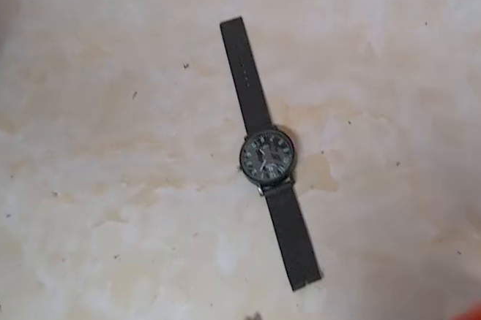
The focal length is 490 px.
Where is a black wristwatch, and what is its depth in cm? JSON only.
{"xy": [267, 150], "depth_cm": 35.3}
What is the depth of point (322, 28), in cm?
40.2
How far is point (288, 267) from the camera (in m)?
0.319
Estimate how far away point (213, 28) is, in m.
0.427
